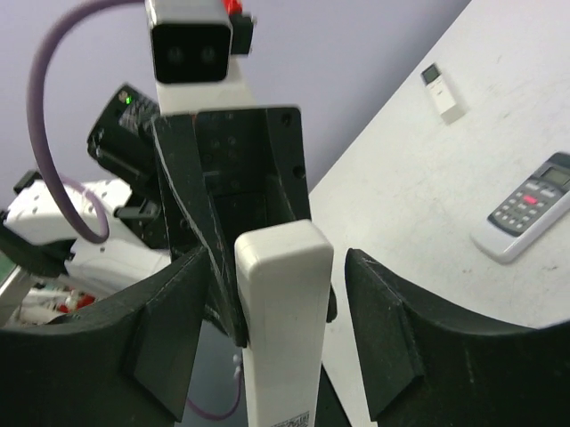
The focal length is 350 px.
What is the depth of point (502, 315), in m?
0.337
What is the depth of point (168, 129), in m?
0.180
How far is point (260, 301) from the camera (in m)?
0.132
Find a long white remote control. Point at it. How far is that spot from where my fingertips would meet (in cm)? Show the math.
Where the fingertips would meet: pixel (276, 256), depth: about 14.9 cm
Long white remote control: pixel (539, 202), depth: about 35.3 cm
Forward = object depth - fingertip depth = 35.3 - 14.9 = 20.4 cm
Right of the fingertips: about 26.3 cm
Down from the fingertips: about -2.9 cm
Distance = sqrt(forward^2 + right^2 + down^2) = sqrt(20.4^2 + 26.3^2 + (-2.9)^2) = 33.4 cm
